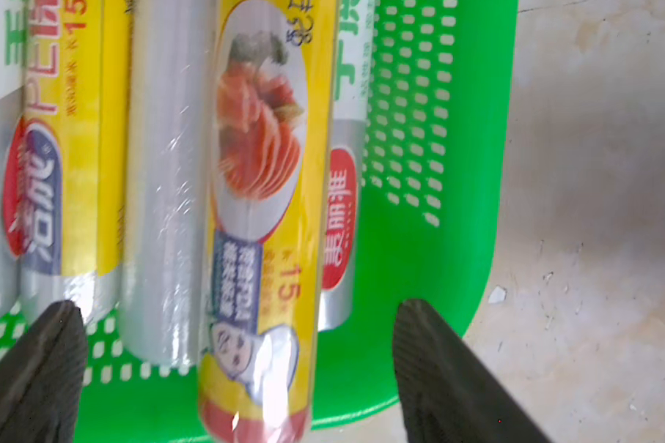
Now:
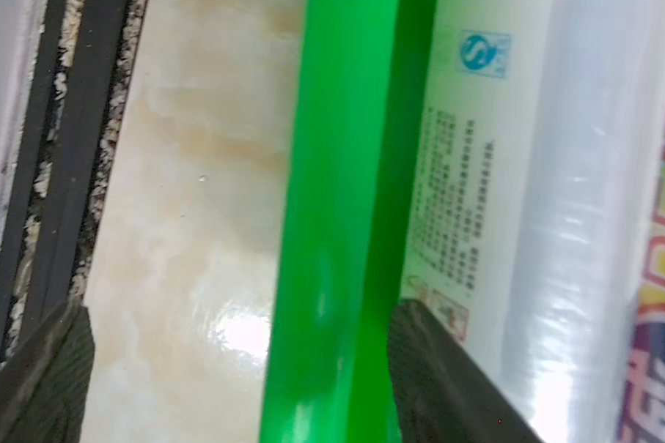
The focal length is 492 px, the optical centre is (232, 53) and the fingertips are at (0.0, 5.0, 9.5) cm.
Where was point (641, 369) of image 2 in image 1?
[26, 162]
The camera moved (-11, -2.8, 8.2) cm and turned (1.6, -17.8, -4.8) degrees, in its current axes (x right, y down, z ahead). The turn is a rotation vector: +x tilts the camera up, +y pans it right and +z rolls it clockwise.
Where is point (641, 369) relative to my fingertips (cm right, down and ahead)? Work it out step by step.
In image 1: (26, 162)
Lens distortion: small
Corrected for the turn = (26, 162) rotated by (-1.6, 17.8, 4.8) degrees = (181, 157)
Parallax in x = 181 − 641 = -460 px
Pixels from centre = 181 − 232 = -51 px
Depth = (focal length × move right − pixels from centre × move ahead) ÷ parallax = (492 × (-11) − (-51) × 8.2) ÷ (-460) = (-5412 − (-418.2)) ÷ (-460) = -4993.8 ÷ (-460) = 10.9 cm
Right of the camera ≈ 9.1 cm
Down from the camera ≈ 6.6 cm
Offset = (right, down, depth) − fingertips = (9.1, 6.6, 10.9) − (0.0, 5.0, 9.5) = (9.1, 1.6, 1.4) cm
Between the fingers? no
